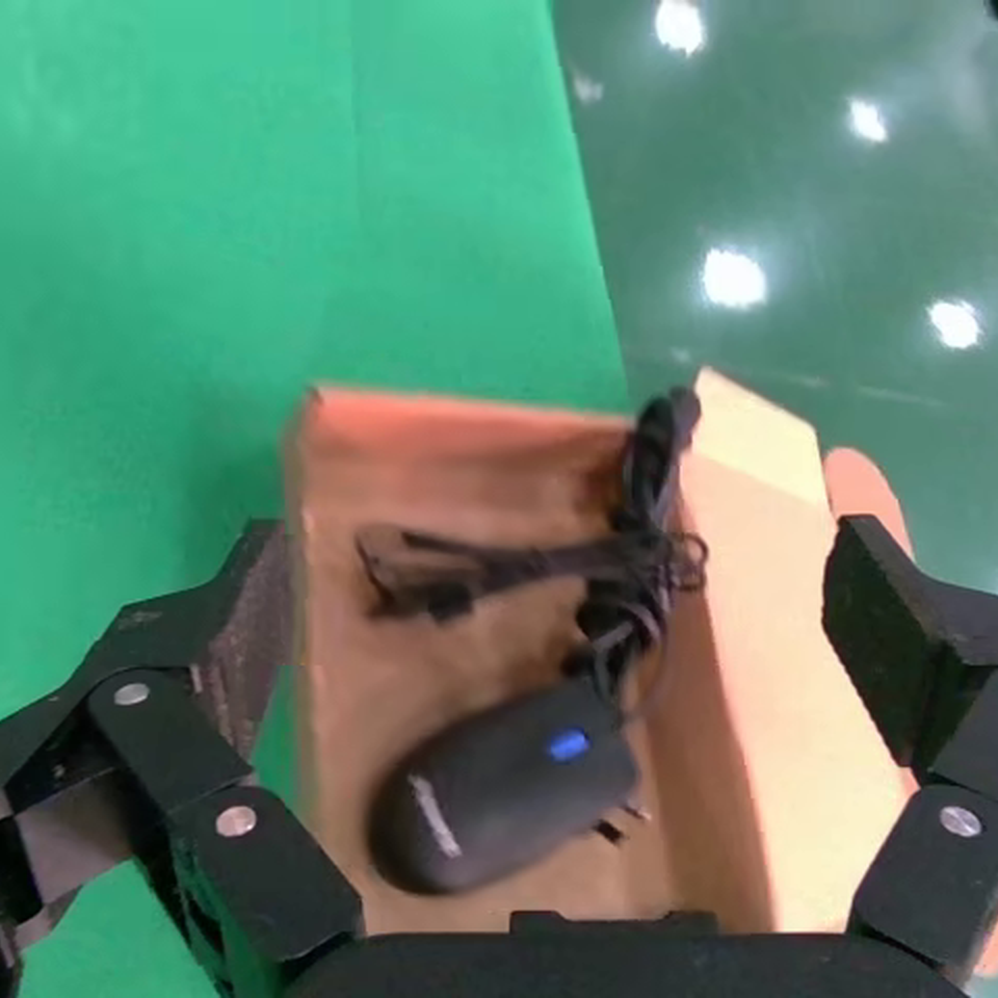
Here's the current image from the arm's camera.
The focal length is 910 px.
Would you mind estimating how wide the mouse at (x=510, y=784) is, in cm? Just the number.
6.2
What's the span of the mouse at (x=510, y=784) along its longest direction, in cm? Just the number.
11.5
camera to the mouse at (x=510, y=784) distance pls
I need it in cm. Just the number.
35.8
